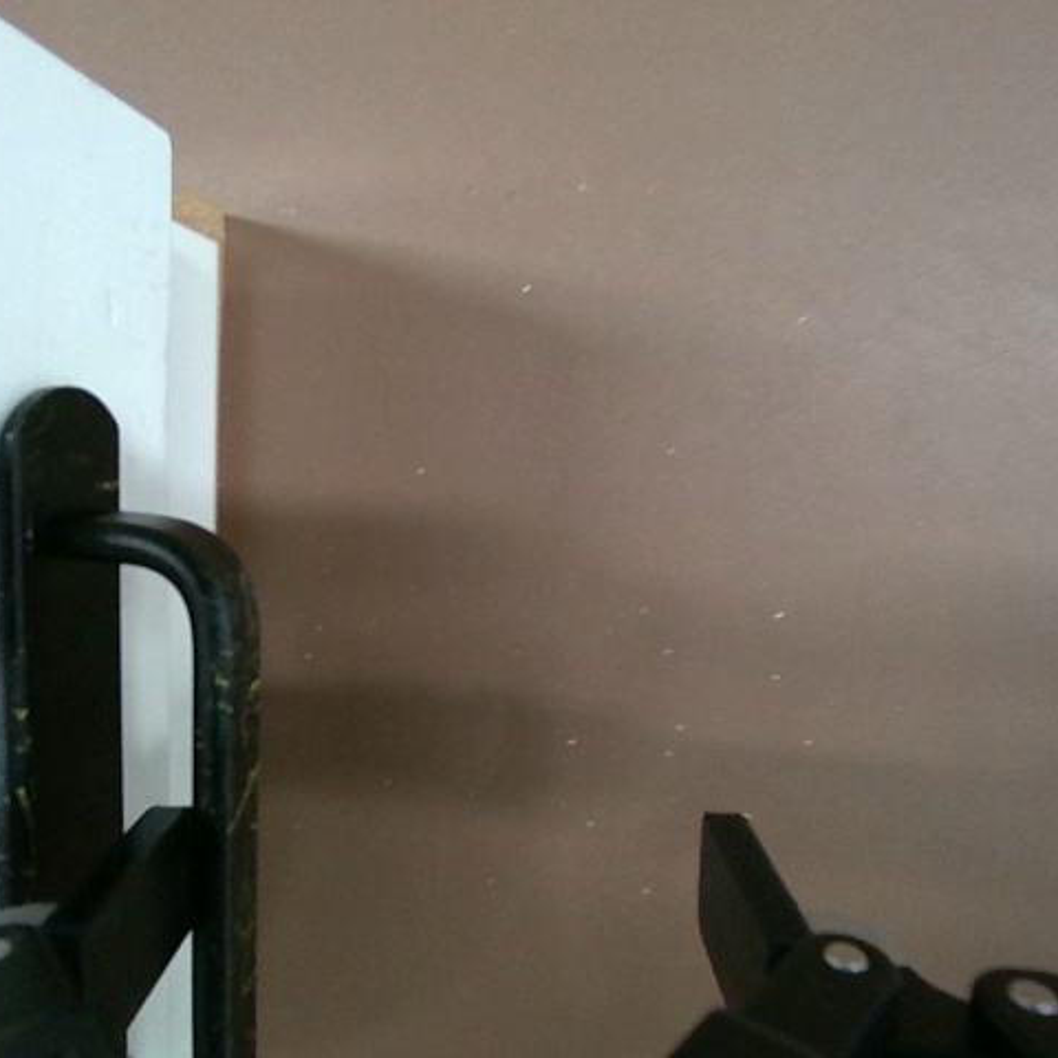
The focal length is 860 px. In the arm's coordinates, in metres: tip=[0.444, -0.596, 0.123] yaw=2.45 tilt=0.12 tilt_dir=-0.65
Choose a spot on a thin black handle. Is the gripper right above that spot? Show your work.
Thin black handle: at (225, 662)
Where the gripper would land: (520, 682)
Gap right in the picture: about -0.031 m
Gap up in the picture: about 0.045 m
Picture right, in the arm's axes = (cos(yaw), sin(yaw)) = (cos(2.45), sin(2.45)) = (-0.770, 0.638)
Picture up, in the arm's axes = (-sin(yaw), cos(yaw)) = (-0.638, -0.770)
Move = gap right * picture right + gap up * picture up = -0.031 * (-0.770, 0.638) + 0.045 * (-0.638, -0.770) = (-0.005, -0.054) m
Target = tip + move = (0.444, -0.596) + (-0.005, -0.054) = (0.439, -0.650) m
Distance to move = sqrt((-0.005)^2 + (-0.054)^2) = 0.054 m
Lined up (within 0.02 m)? 0.054 >= 0.02, so no
